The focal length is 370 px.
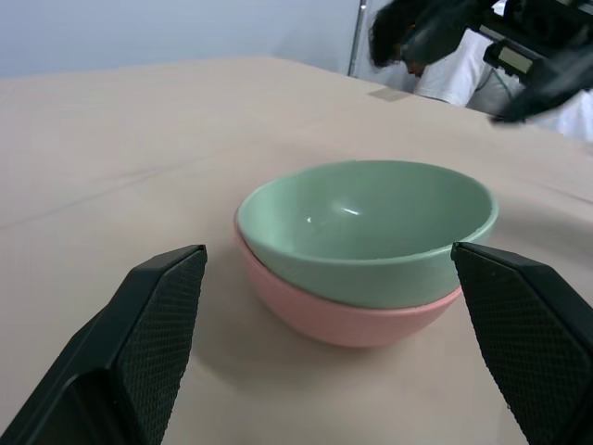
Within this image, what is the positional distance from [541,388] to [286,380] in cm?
13.3

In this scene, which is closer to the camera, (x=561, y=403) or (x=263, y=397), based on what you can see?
(x=561, y=403)

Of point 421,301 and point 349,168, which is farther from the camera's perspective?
point 349,168

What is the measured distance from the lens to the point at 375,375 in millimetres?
187

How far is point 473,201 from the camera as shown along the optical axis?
195 mm

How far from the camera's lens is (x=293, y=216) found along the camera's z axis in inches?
9.65

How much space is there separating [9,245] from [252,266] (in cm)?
19.6

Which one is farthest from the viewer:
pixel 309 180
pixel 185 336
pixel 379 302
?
pixel 309 180

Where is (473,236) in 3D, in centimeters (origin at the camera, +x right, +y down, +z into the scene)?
(7.2, 0.5, 14.8)

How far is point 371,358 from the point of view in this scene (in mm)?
195

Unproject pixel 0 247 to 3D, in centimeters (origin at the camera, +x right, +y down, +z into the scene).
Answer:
(-20.7, 1.6, 25.2)

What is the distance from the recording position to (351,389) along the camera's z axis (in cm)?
17.9

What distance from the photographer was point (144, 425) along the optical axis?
6.3 centimetres

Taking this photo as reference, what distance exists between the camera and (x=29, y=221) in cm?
27.9

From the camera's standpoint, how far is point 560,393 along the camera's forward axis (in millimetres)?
61

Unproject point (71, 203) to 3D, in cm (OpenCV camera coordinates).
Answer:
(-18.9, -1.7, 30.4)

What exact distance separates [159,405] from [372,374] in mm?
141

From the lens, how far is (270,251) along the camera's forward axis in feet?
0.541

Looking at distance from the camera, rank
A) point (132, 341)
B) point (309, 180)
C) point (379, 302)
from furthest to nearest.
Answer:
point (309, 180), point (379, 302), point (132, 341)

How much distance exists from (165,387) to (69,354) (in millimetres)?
20

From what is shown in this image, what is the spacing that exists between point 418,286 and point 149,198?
250mm

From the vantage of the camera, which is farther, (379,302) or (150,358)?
(379,302)
